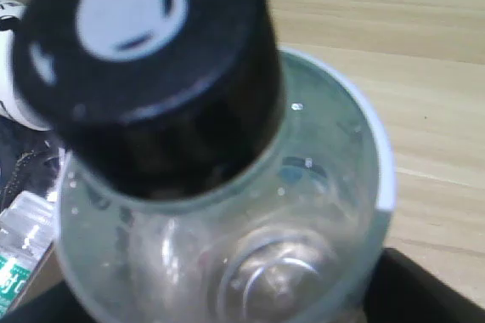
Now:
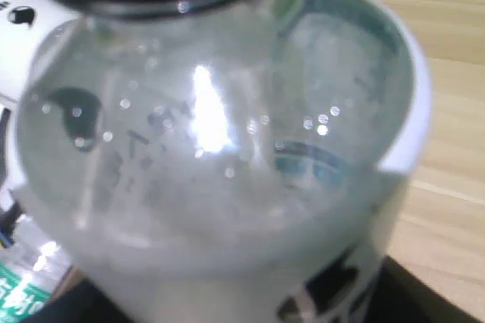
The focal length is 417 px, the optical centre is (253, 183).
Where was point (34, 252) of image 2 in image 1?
[19, 237]
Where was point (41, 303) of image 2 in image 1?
[24, 282]
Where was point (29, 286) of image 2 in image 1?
[14, 266]
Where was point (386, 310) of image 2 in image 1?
on the gripper
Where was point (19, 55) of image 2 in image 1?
[3, 59]
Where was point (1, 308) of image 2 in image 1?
out of view
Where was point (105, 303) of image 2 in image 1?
on the gripper
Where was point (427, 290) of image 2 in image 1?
on the gripper
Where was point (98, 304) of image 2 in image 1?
on the gripper
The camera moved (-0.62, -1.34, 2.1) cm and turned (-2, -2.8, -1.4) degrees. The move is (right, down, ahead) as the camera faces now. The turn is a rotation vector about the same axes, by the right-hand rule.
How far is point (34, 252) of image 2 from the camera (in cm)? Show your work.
Same point in image 1: (19, 237)
Lens distortion: small
With the camera's turn undone = (19, 237) rotated by (2, 2.8, 1.4) degrees = (45, 216)
Parallax in y = 216 - 252 = -36 px
Pixels from centre = 216 - 183 = 33 px
Depth = (focal length * move down - pixels from centre * move ahead) / parallax = (417 * (-1.34) - 33 * 2.1) / (-36) = (-558.78 - 69.3) / (-36) = -628.08 / (-36) = 17.4 cm
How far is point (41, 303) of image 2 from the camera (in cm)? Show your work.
Same point in image 1: (24, 282)
Lens distortion: small
With the camera's turn undone = (24, 282) rotated by (2, 2.8, 1.4) degrees = (49, 259)
Parallax in y = 259 - 303 = -44 px
Pixels from centre = 259 - 183 = 76 px
Depth = (focal length * move down - pixels from centre * move ahead) / parallax = (417 * (-1.34) - 76 * 2.1) / (-44) = (-558.78 - 159.6) / (-44) = -718.38 / (-44) = 16.3 cm
